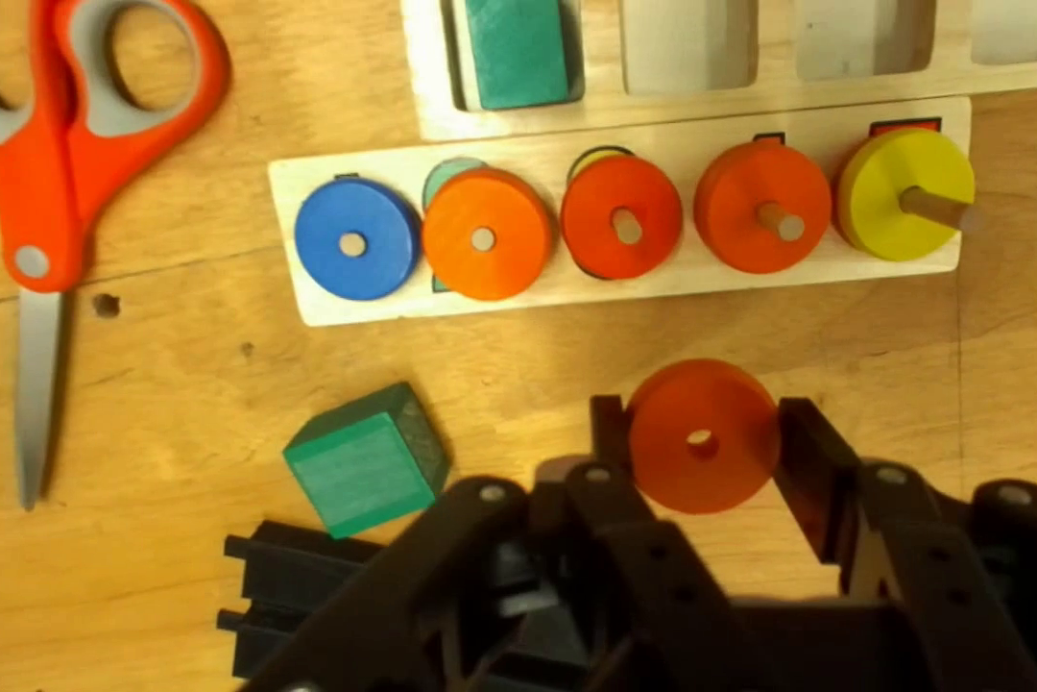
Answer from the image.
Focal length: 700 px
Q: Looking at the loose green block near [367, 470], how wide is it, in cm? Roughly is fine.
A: 5 cm
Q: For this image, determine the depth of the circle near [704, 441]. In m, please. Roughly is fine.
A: Looks like 0.17 m.
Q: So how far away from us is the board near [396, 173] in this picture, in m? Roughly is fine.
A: The board near [396, 173] sits about 0.22 m away.
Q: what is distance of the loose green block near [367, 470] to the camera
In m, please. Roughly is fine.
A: Around 0.23 m.
